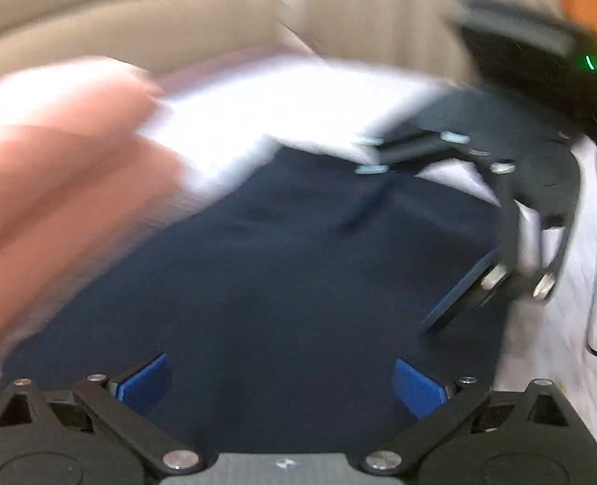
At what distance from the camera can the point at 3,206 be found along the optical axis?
0.20m

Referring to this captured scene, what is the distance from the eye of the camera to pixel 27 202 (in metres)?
0.22

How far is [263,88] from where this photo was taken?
38.29 inches

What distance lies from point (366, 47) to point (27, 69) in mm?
1606

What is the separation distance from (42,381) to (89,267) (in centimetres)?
13.0

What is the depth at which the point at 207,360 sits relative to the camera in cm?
22.9

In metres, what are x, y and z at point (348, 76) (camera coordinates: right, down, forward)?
(0.186, -0.615, 1.177)

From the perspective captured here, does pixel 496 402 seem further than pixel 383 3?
No

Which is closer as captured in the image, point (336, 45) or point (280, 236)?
point (280, 236)

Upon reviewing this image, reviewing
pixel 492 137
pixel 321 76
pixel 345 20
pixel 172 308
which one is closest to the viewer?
pixel 492 137

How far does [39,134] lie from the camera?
23.6 centimetres

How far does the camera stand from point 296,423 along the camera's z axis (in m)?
0.20

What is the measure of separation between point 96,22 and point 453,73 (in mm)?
1539

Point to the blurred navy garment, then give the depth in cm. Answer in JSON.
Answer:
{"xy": [264, 280], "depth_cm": 29.2}

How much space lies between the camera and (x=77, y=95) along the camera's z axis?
287 mm

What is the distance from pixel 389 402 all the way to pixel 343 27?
6.472 ft

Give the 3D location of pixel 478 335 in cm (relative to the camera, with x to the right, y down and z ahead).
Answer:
(14.6, 7.2, 24.9)

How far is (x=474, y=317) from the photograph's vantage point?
0.26 meters
